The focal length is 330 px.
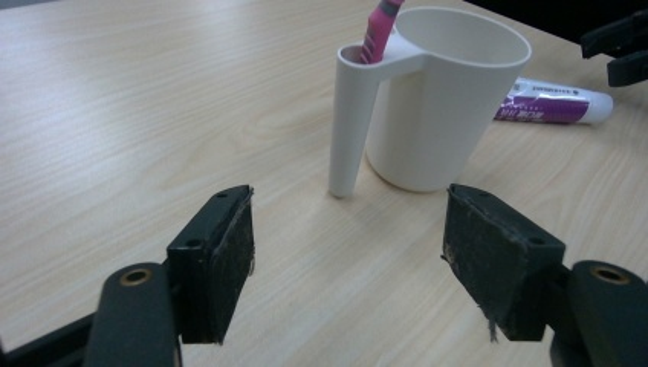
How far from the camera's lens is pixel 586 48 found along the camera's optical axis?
1.096ft

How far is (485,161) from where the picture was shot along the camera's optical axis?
262 mm

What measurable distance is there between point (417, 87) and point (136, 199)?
0.589 ft

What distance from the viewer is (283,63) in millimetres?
336

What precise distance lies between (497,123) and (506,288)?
0.267 m

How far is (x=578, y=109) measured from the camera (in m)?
0.290

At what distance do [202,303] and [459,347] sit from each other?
5.71 inches

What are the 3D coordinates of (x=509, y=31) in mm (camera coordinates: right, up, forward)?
(110, 90, 195)

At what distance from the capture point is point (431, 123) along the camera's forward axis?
0.609ft

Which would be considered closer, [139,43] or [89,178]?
[89,178]

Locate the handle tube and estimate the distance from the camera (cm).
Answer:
(352, 121), 16.9 cm

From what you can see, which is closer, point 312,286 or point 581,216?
point 312,286

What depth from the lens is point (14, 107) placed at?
0.252 m

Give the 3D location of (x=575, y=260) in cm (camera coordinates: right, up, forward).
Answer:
(15.8, -4.8, 20.7)

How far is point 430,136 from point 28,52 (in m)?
0.368

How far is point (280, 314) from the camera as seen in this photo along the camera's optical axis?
0.550 ft

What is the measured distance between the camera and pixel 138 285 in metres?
0.062

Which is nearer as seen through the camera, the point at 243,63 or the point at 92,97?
the point at 92,97
